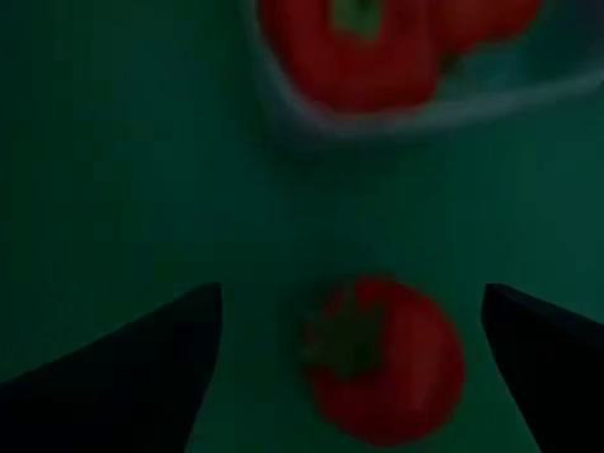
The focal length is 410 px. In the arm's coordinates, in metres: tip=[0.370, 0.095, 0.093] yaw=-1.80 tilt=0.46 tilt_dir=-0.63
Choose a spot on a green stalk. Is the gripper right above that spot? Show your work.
Green stalk: pixel (346, 340)
Spot straight below the gripper: (302, 278)
Offset right in the image ≈ 0.010 m
Offset up in the image ≈ -0.020 m
Image right, in the arm's axes = (cos(yaw), sin(yaw)) = (cos(-1.80), sin(-1.80)) = (-0.227, -0.974)
Image up, in the arm's axes = (-sin(yaw), cos(yaw)) = (0.974, -0.227)
Move = offset right × image right + offset up × image up = 0.010 × (-0.227, -0.974) + (-0.020) × (0.974, -0.227) = (-0.022, -0.005) m
Target = tip + move = (0.370, 0.095) + (-0.022, -0.005) = (0.348, 0.090) m
Length of the move = √((-0.022)² + (-0.005)²) = 0.023 m
Lined up (within 0.02 m)? 0.023 ≥ 0.02, so no
